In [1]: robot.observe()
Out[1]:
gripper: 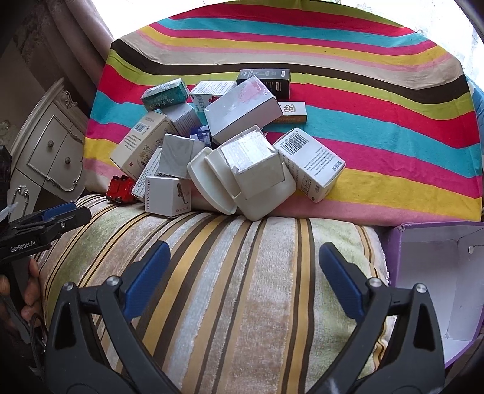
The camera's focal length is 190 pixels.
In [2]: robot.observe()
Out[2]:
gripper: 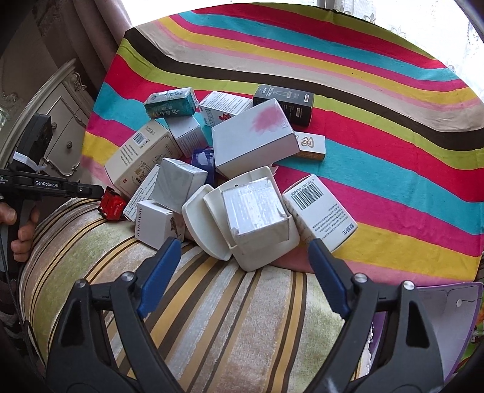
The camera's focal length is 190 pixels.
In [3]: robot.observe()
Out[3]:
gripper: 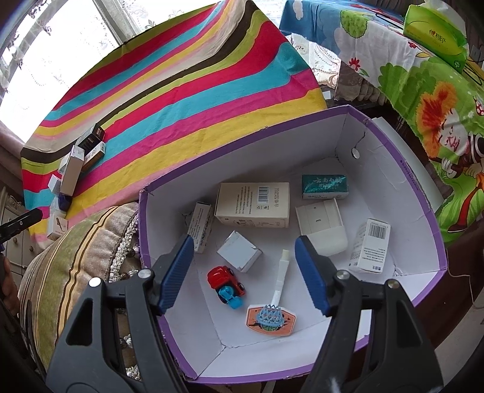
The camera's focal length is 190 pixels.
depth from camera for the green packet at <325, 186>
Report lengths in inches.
9.8 in.
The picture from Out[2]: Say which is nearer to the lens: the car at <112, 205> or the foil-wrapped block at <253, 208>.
The foil-wrapped block.
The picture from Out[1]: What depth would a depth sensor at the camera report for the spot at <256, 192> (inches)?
6.4 in.
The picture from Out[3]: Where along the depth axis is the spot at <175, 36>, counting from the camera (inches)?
17.2 in.
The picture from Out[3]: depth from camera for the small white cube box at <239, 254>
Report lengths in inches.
9.1 in.
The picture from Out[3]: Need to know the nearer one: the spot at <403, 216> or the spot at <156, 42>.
The spot at <403, 216>.
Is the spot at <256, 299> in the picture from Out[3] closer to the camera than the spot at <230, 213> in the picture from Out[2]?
No.
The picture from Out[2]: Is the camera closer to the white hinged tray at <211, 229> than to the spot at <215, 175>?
Yes.
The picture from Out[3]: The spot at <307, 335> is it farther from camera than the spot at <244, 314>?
No.
